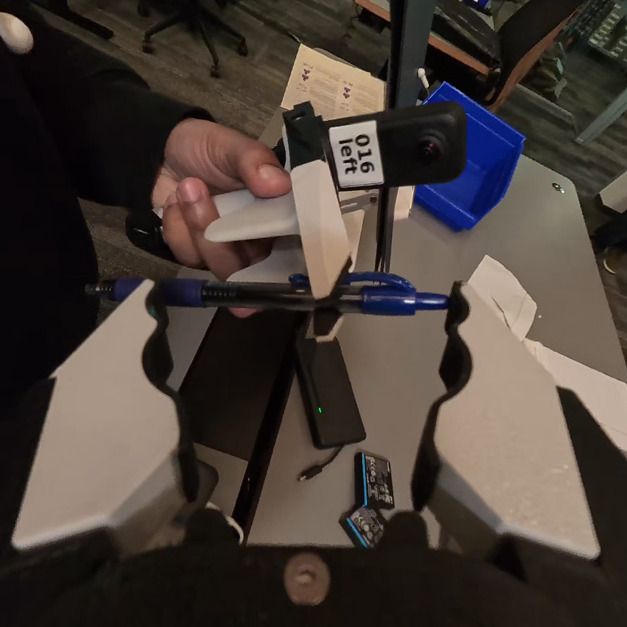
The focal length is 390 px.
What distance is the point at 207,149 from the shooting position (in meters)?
0.21

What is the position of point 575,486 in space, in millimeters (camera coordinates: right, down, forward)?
(43, 29, 66)

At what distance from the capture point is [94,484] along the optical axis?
0.212ft

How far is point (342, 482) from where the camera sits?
0.42m

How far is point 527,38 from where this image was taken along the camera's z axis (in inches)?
87.26

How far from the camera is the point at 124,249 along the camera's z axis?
153.6 cm

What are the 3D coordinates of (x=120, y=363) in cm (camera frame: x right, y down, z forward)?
(-4.5, 1.1, 8.9)

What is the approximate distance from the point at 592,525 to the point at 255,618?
0.05 metres

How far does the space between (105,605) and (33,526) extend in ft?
0.07

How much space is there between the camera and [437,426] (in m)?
0.08

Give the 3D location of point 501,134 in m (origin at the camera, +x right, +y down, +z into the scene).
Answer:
(0.399, -0.384, 0.836)

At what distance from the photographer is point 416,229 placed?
69.8 centimetres

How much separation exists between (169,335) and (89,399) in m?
0.38

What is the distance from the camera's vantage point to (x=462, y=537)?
0.07m

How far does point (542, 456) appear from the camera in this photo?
71 mm
